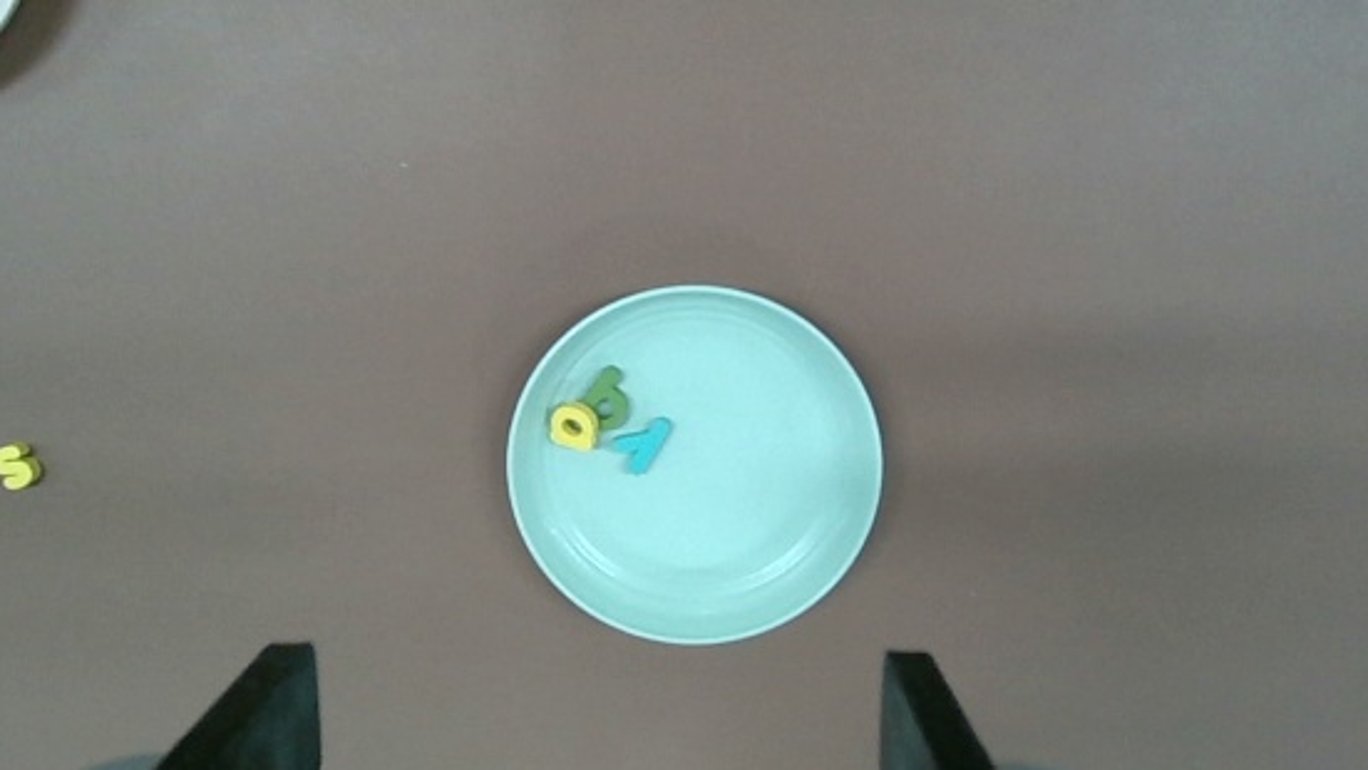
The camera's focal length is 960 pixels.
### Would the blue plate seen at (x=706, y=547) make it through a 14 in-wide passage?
Yes.

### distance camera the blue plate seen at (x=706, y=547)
Around 53.8 cm.

